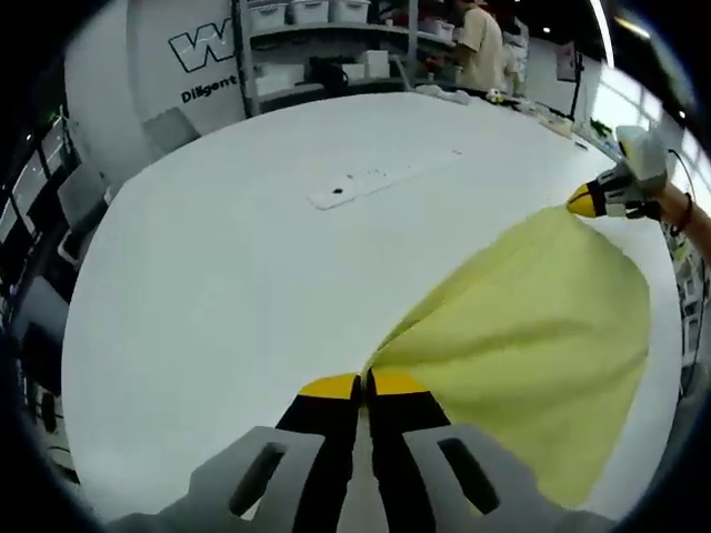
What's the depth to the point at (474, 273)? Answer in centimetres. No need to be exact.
about 17 centimetres

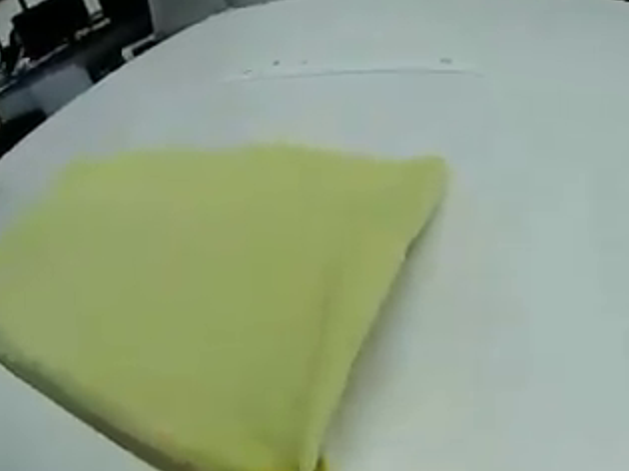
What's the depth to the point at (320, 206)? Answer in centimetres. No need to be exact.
about 23 centimetres

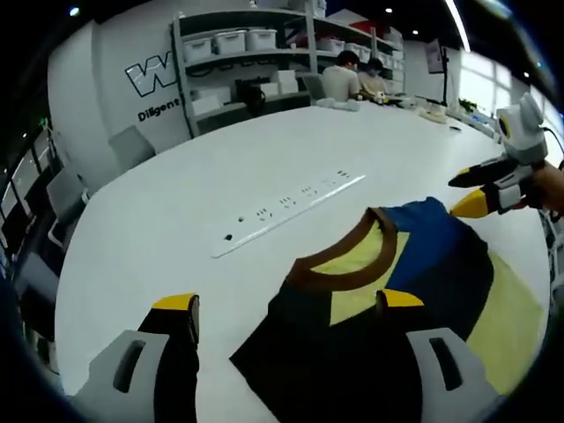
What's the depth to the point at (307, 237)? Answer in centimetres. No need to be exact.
about 23 centimetres

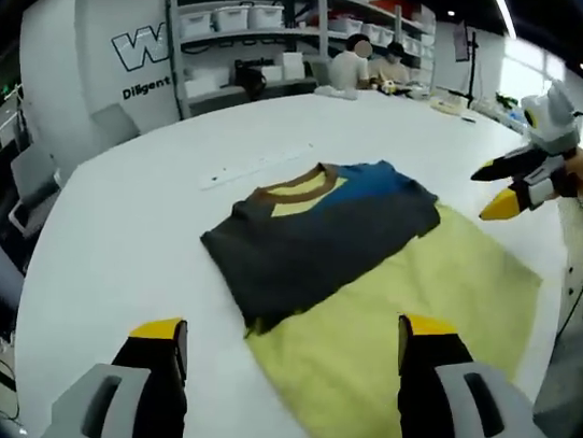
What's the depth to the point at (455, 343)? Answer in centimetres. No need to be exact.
about 7 centimetres

